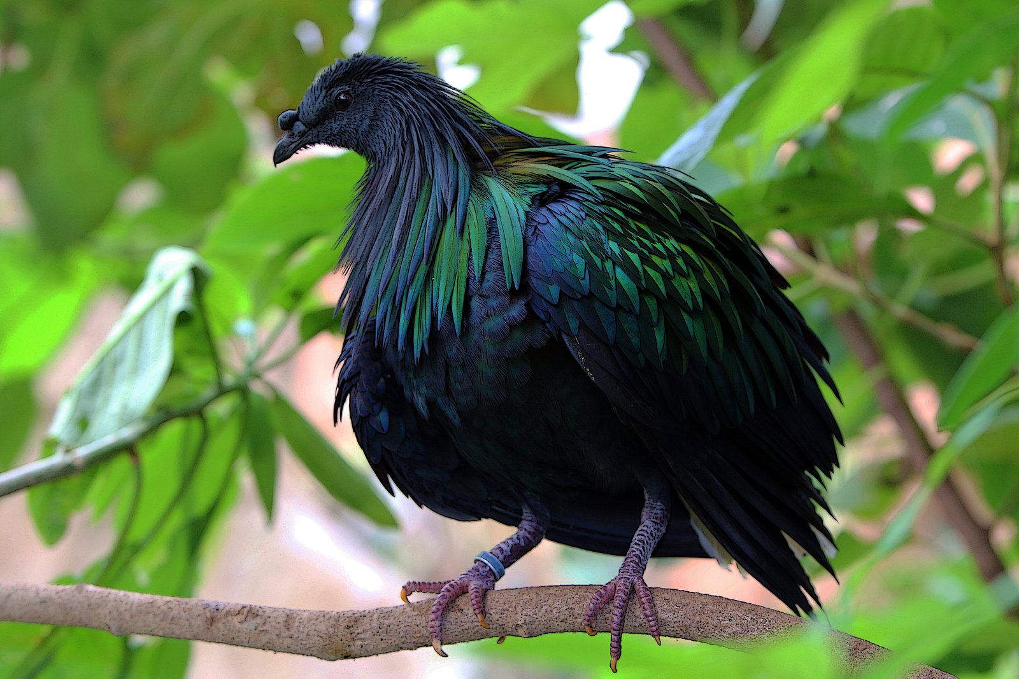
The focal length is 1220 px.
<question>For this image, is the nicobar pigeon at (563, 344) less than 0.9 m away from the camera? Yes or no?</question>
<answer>Yes</answer>
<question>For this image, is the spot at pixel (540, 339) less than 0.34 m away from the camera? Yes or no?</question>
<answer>No</answer>
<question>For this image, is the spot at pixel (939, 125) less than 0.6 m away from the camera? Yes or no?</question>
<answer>No</answer>
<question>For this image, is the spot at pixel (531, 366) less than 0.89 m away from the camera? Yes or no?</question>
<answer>Yes</answer>
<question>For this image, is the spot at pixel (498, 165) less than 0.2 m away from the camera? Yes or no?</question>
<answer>No</answer>
